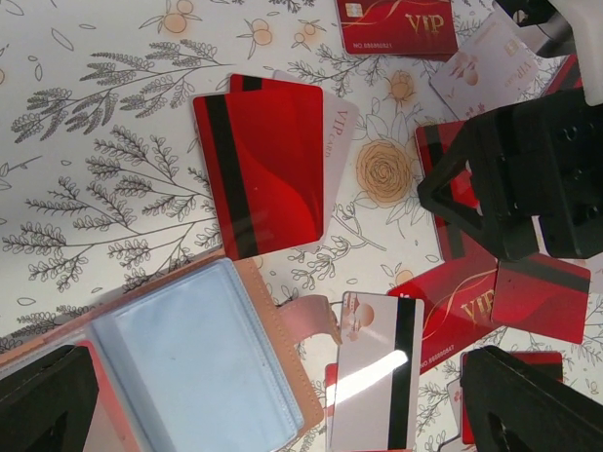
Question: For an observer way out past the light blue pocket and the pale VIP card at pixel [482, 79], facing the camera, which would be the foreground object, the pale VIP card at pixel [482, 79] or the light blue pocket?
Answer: the pale VIP card

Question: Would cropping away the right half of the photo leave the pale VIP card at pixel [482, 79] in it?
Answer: no

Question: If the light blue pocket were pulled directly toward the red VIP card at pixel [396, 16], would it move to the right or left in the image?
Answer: right

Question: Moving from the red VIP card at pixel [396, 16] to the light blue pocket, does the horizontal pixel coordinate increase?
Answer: no

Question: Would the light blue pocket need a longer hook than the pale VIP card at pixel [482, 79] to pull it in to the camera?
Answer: no

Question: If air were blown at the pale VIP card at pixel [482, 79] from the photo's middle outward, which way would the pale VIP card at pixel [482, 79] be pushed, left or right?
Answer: right

